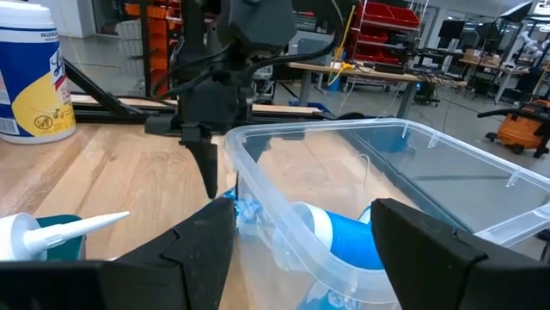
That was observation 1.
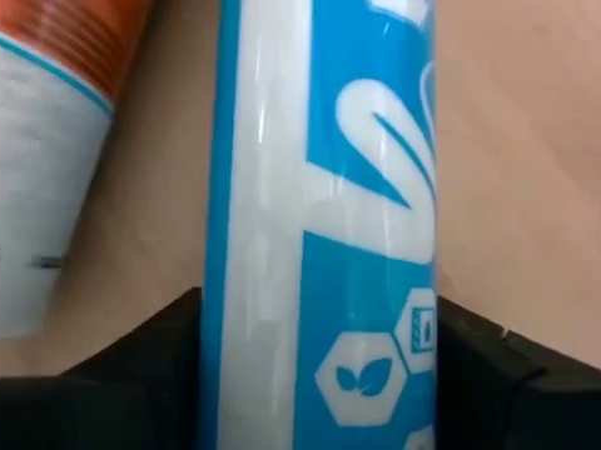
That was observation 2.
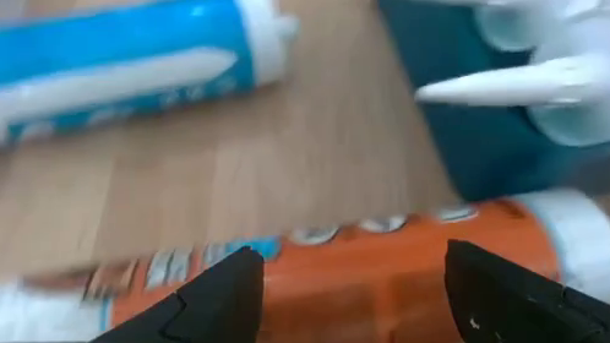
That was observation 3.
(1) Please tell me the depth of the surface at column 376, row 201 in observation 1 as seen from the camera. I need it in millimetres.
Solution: approximately 100 mm
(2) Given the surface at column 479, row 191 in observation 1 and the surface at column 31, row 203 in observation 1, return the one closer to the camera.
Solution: the surface at column 479, row 191 in observation 1
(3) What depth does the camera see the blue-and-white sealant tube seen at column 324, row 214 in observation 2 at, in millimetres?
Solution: approximately 64 mm
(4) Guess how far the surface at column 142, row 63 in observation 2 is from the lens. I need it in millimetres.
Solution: approximately 107 mm
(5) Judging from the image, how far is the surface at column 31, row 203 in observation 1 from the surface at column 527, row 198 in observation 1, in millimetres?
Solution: approximately 543 mm
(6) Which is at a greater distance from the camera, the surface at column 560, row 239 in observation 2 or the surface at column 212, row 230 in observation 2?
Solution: the surface at column 560, row 239 in observation 2
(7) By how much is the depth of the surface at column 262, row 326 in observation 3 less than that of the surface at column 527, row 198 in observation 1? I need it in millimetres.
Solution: 133 mm
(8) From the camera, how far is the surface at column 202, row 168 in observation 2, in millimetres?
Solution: approximately 105 mm
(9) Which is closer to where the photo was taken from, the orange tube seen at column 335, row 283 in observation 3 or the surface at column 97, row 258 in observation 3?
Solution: the orange tube seen at column 335, row 283 in observation 3
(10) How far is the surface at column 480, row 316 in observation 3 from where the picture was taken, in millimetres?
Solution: approximately 83 mm
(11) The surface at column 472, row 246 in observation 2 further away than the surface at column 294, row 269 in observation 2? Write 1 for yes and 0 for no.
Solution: 1
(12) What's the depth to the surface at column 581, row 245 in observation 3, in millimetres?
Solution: approximately 130 mm
